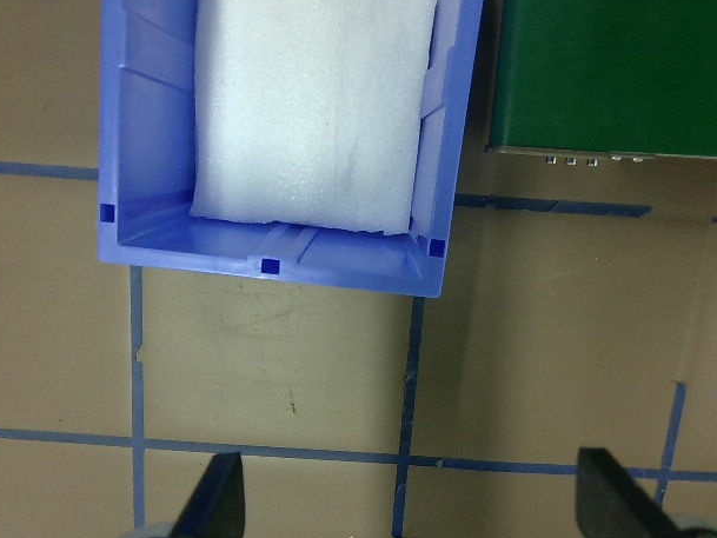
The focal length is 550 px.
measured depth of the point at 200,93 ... 40 centimetres
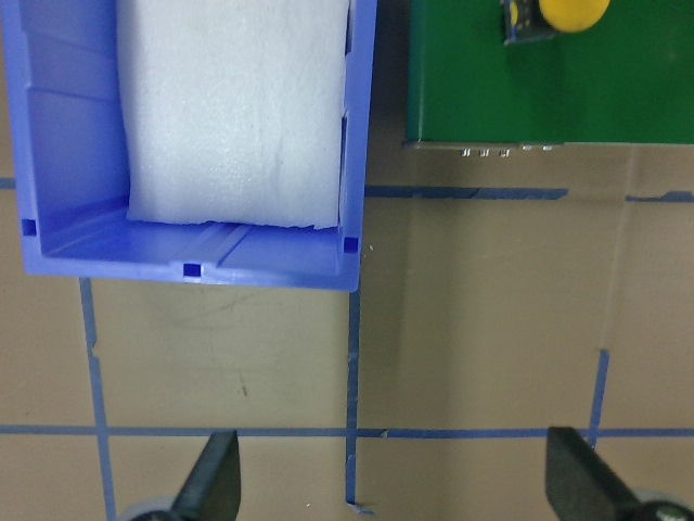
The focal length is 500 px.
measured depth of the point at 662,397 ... 49 centimetres
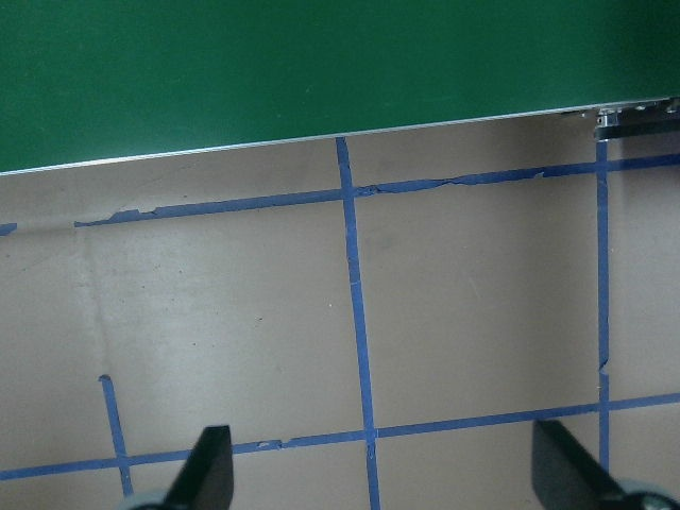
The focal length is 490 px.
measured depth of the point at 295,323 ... 47 centimetres
